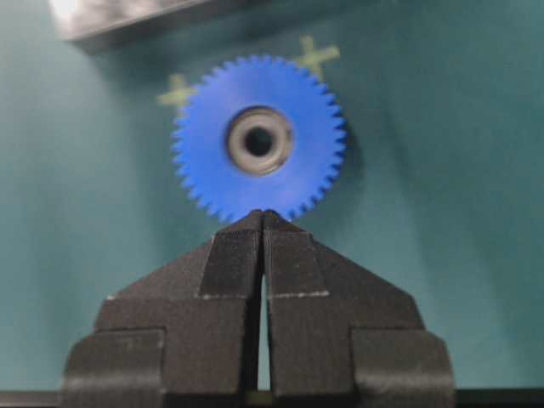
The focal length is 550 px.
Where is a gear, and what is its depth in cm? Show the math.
Location: (203, 127)
Opposite edges: (174, 151), (345, 127)
Span in pixels = sqrt((345 - 174)^2 + (151 - 127)^2) = 173 px
Real span ≈ 8.6 cm
Distance from the camera = focal length * real span / span in pixels = 550 * 8.6 / 173 = 27.3 cm
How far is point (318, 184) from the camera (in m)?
0.261
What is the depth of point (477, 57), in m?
0.276
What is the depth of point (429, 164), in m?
0.275
